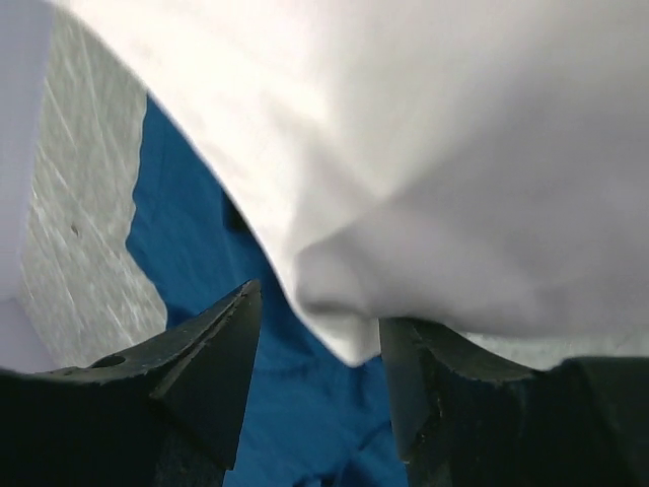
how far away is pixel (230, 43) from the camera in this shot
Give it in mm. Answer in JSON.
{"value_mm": 138}

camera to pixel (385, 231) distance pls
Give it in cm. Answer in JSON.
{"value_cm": 12.7}

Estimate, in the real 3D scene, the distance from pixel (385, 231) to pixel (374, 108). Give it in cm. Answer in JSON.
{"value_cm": 3.8}

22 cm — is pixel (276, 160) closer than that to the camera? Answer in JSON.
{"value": true}

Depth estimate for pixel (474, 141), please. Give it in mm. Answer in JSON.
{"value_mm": 110}

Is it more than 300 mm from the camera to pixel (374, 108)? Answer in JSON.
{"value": false}

